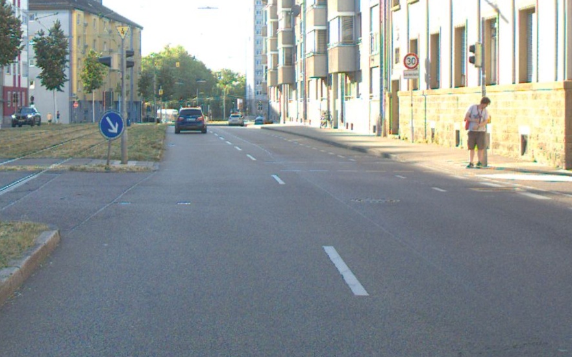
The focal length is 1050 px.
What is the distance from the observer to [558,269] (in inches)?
407

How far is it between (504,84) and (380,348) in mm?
23990

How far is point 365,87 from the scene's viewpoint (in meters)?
51.0

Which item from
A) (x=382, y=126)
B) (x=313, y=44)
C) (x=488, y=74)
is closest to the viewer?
(x=488, y=74)

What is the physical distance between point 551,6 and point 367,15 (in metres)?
24.2

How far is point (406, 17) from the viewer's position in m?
42.1

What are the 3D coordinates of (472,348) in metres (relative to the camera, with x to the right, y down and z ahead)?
(1.20, 1.04, 6.96)

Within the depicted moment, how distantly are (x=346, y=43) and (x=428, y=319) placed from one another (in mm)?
46686

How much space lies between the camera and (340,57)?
5385 centimetres

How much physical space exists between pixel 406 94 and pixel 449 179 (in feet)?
63.2

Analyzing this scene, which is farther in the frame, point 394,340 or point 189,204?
point 189,204

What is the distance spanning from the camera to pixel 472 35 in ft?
109

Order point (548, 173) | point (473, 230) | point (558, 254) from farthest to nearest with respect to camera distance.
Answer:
point (548, 173)
point (473, 230)
point (558, 254)

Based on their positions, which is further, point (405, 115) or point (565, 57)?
point (405, 115)

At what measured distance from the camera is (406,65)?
39.7 meters

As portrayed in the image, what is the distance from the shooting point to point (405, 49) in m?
42.5

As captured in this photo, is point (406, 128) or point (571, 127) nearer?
point (571, 127)

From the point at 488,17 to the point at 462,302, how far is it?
79.7 feet

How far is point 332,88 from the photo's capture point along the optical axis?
61.7m

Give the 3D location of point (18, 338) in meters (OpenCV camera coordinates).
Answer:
(-1.75, 1.00, 6.82)

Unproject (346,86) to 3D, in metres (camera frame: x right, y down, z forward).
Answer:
(3.26, -4.82, 57.23)

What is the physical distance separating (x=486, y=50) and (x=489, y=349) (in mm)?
20594

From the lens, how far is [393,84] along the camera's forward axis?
4532 cm
